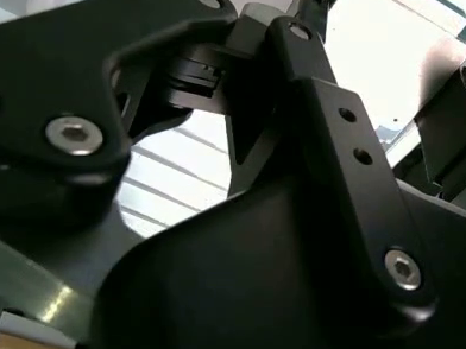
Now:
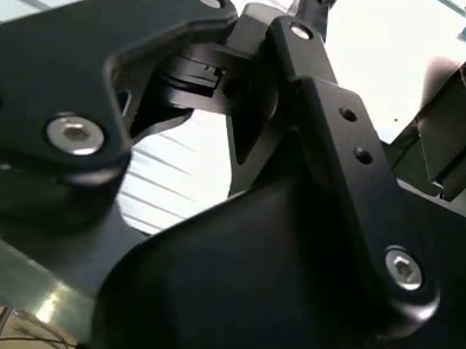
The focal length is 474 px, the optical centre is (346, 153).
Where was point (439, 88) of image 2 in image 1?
moved
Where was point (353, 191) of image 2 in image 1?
on the gripper
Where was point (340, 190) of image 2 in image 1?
on the gripper
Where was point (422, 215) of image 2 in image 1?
on the gripper
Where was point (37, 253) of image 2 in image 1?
on the gripper
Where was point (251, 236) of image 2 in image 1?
on the gripper
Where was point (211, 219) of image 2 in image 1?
on the gripper
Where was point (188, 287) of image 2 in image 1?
on the gripper
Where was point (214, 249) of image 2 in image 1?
on the gripper
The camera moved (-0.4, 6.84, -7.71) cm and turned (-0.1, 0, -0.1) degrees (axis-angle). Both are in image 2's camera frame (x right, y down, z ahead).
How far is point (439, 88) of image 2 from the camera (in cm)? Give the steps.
Match in image 1: it moved, so can't triangulate
Estimated depth ≈ 16.8 cm
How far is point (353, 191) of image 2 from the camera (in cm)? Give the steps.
Match in image 1: it moves with the camera, so can't triangulate
Estimated depth ≈ 7.7 cm
